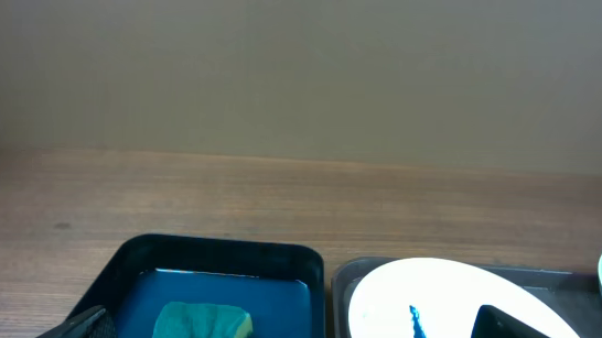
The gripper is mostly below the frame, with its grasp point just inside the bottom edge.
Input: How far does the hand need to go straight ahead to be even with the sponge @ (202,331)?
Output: Something like 4.7 in.
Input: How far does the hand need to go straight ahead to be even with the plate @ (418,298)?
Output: Something like 7.6 in.
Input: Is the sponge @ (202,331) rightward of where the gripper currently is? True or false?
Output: false
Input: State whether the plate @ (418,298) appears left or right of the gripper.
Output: right
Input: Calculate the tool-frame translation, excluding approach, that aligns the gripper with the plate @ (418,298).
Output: The gripper should go 4.6 in to the right and 6.4 in down.
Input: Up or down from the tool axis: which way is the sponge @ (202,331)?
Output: Move the gripper down.
